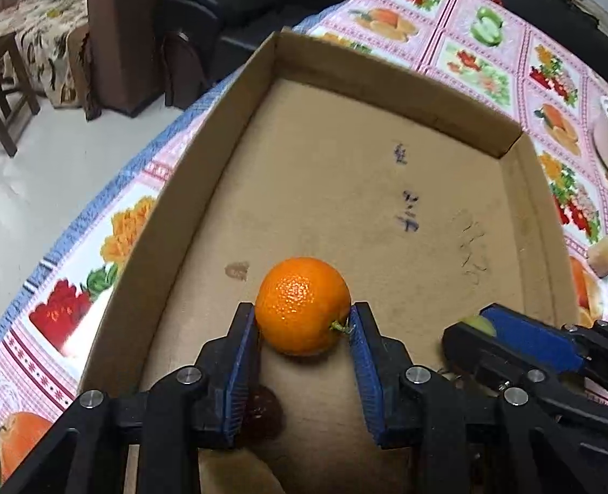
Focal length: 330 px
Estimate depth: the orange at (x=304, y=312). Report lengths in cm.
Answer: 10.7
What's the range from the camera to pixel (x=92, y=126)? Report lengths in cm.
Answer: 116.3
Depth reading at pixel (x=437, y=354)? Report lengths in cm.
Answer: 14.3
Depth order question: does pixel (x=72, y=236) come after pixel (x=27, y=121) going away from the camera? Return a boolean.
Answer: False
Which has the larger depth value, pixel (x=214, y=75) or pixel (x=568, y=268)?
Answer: pixel (x=214, y=75)
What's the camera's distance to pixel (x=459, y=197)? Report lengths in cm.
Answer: 19.6
